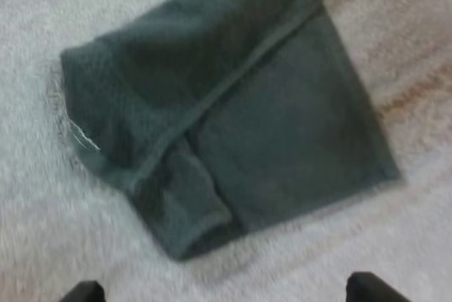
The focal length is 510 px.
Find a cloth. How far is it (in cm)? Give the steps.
Pixel: (221, 108)
Edges: (84, 162), (347, 59)
Size in pixels = √((347 - 84)² + (162 - 59)²) = 282 px
Actual size ≈ 22.4 cm
Depth = focal length · actual size / size in pixels = 510 · 22.4 / 282 = 40.5 cm
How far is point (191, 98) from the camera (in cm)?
38.2
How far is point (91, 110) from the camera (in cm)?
36.2
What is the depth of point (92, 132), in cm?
36.5
